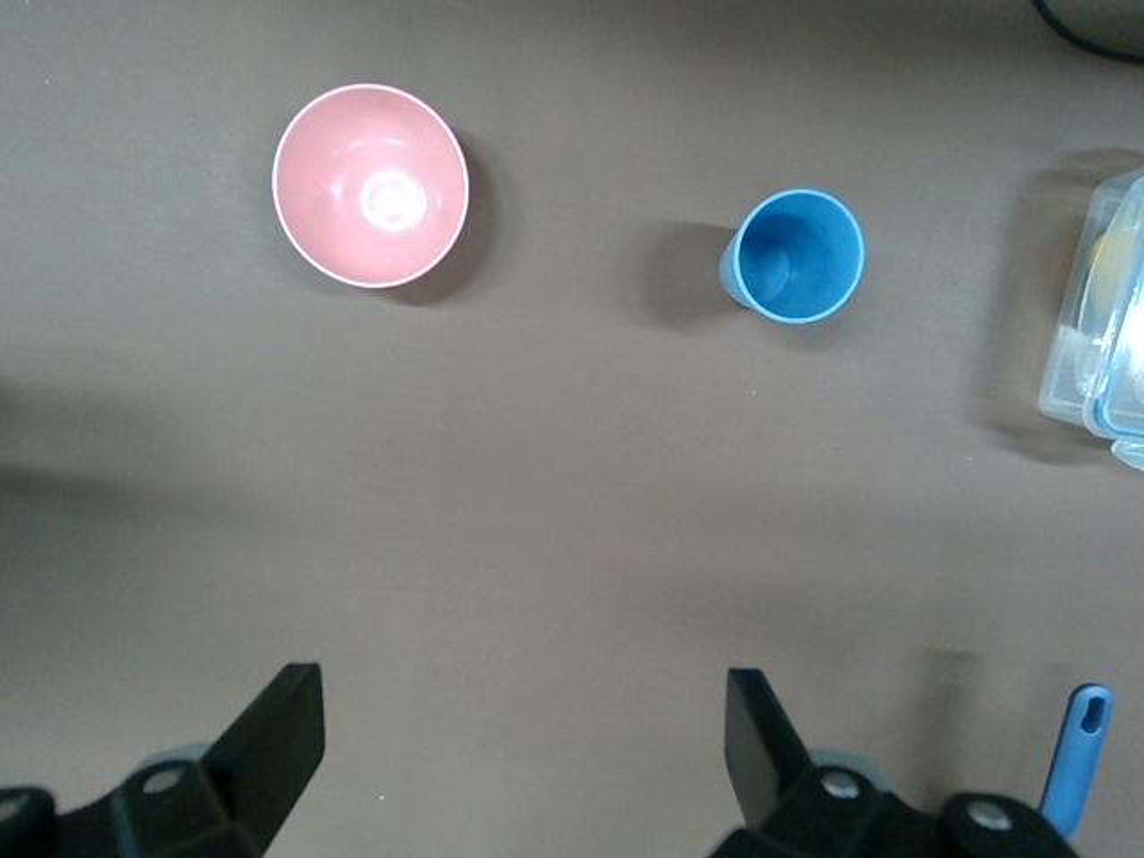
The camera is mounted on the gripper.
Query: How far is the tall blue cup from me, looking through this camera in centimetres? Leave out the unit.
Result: 52.4
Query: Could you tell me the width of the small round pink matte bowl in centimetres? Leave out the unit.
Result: 13.5
